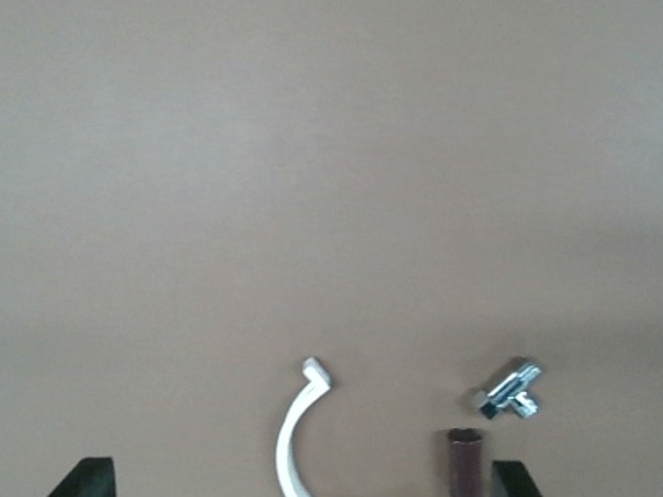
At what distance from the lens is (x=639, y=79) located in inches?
19.49

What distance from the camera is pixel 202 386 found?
56.2 centimetres

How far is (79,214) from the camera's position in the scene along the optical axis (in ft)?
1.829

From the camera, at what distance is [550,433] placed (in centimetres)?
53.3

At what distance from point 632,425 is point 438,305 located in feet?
0.628

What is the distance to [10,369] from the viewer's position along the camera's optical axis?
0.580 metres

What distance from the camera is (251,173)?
0.537 meters

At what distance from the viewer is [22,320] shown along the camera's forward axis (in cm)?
57.4

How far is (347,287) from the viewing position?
0.539 m

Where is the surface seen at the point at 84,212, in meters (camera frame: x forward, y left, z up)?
(0.557, 0.215, 0.031)

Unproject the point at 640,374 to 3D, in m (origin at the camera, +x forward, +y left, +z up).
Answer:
(0.520, -0.257, -0.105)

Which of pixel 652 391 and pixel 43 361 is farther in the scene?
pixel 43 361

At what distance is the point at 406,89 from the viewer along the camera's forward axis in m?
0.516

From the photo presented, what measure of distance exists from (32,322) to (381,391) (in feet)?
1.045

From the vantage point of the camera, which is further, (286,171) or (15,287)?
(15,287)

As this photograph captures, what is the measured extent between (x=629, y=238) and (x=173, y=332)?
0.392 metres

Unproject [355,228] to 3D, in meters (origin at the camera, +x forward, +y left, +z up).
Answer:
(0.533, -0.020, 0.016)

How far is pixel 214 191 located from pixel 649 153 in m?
0.356

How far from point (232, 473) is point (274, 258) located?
0.653 ft

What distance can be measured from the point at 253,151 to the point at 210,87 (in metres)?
0.064

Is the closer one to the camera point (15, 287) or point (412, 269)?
point (412, 269)
